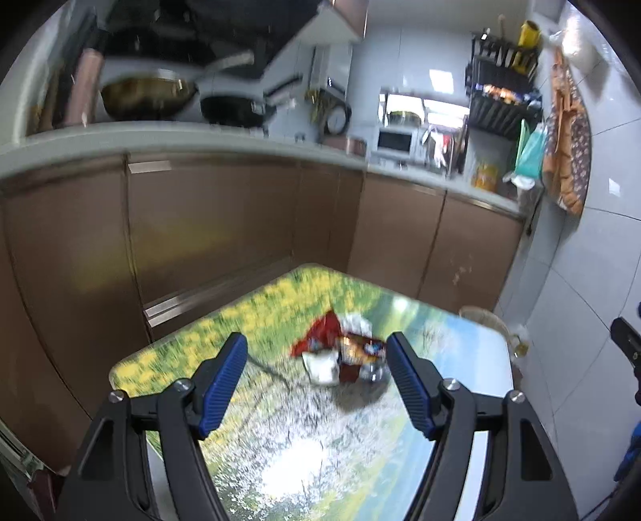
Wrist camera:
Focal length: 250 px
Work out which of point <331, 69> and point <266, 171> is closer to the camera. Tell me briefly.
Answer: That would be point <266, 171>.
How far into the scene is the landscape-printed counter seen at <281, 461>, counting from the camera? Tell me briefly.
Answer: Roughly 0.213 meters from the viewpoint.
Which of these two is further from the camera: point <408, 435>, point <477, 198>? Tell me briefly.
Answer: Point <477, 198> is deeper.
